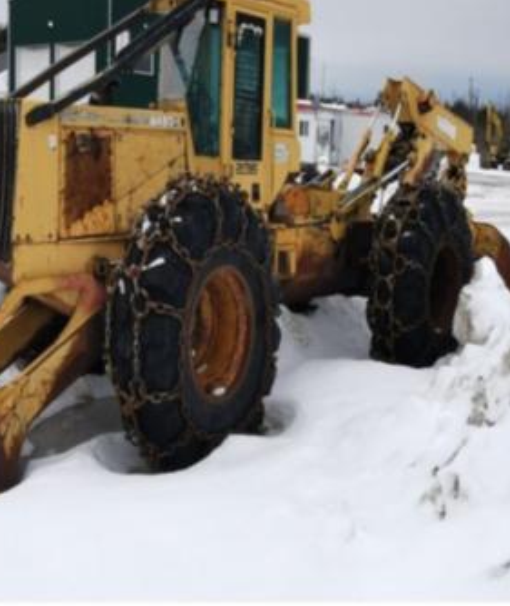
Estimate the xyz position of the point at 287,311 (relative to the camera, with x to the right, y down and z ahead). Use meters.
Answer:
(0.20, 0.05, 5.19)

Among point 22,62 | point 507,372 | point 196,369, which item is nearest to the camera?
point 507,372

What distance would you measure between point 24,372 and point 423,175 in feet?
10.8

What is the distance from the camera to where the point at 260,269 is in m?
3.66

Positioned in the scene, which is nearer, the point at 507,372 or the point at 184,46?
the point at 507,372

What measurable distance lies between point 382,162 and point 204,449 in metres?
2.71

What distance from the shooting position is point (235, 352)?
145 inches

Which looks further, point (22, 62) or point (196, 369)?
point (22, 62)

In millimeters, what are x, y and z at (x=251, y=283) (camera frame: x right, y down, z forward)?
(-16, -84, 3649)

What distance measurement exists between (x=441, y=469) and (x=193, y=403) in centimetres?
100

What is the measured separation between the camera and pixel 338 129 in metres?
14.6

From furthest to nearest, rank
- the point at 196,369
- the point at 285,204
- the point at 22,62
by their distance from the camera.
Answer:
the point at 22,62 → the point at 285,204 → the point at 196,369

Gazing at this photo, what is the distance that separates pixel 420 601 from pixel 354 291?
3.02 m

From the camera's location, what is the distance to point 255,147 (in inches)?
167

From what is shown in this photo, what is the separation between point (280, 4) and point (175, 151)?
1058 mm

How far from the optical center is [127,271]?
10.4ft

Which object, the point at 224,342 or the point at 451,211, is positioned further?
the point at 451,211

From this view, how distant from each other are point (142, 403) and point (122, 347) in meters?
0.23

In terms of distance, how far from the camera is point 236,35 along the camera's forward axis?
3.99 m

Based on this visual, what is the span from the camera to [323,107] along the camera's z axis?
10.8 m

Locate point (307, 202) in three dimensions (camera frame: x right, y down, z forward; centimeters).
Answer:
(31, -59, 486)

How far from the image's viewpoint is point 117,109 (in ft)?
11.7

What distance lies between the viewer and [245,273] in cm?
361
